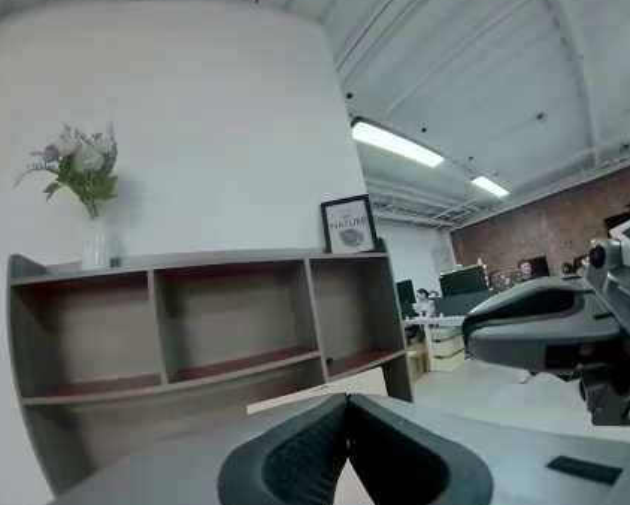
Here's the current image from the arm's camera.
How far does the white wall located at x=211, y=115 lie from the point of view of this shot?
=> 0.666 m
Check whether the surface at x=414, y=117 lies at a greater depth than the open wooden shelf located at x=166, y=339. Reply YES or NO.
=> YES
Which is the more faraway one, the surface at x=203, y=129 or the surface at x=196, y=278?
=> The surface at x=203, y=129
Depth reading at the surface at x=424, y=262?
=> 4.430 m
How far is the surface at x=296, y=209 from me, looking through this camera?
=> 0.695 m
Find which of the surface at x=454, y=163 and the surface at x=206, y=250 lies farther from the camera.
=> The surface at x=454, y=163
